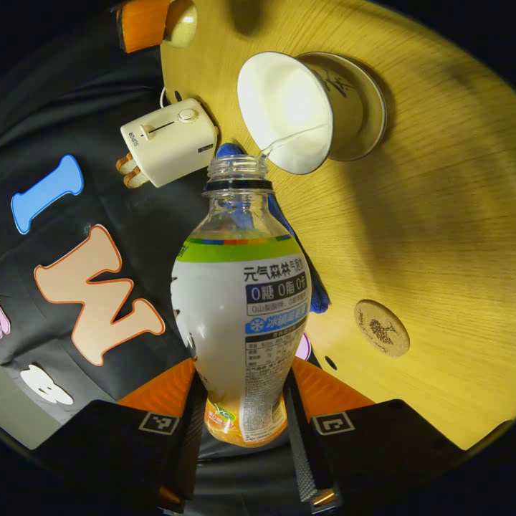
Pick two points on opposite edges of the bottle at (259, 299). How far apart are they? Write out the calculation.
Real size ≈ 5.1 cm
Endpoints: (172, 305), (309, 297)
Size in the image = √((309 - 172)² + (305 - 297)²) = 137 px
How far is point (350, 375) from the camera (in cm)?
40.7
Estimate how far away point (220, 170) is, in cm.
8.3
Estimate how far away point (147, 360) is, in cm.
53.4
